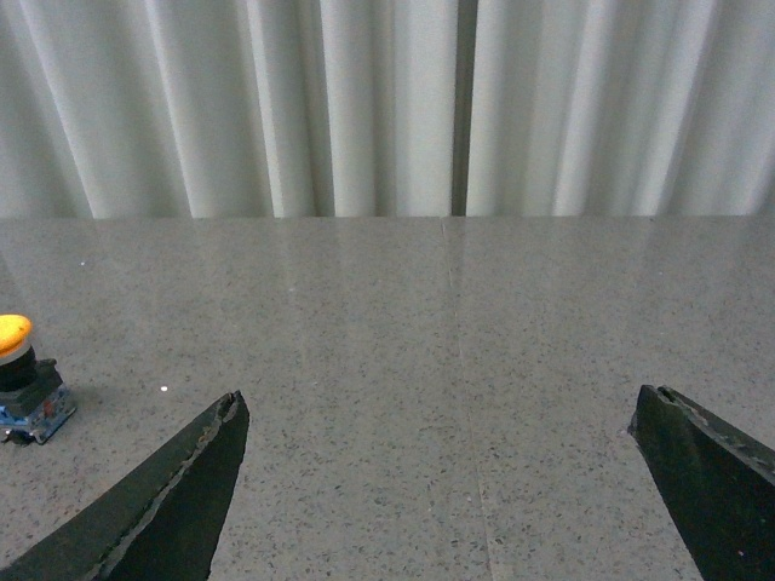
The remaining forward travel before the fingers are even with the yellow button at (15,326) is 0.165 m.
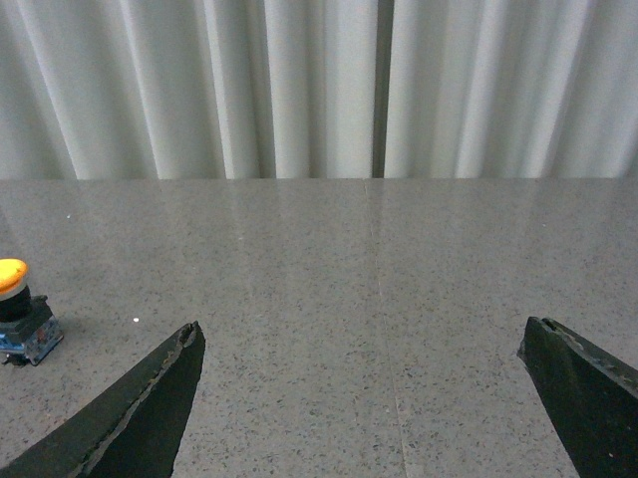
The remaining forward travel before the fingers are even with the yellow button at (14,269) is 0.164 m.
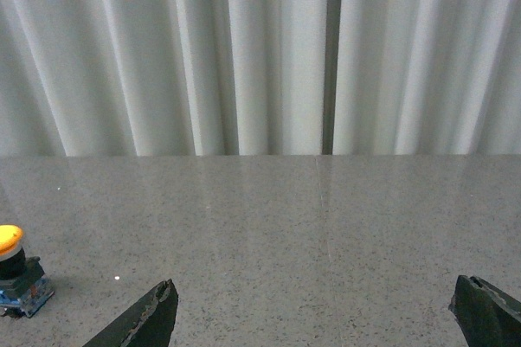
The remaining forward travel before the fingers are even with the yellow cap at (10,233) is 0.165 m.
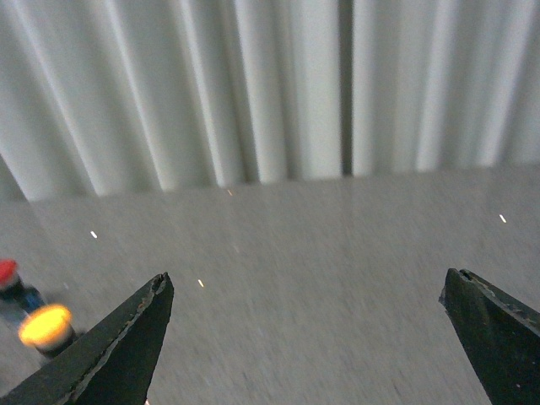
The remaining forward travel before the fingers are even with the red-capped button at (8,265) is 0.203 m.
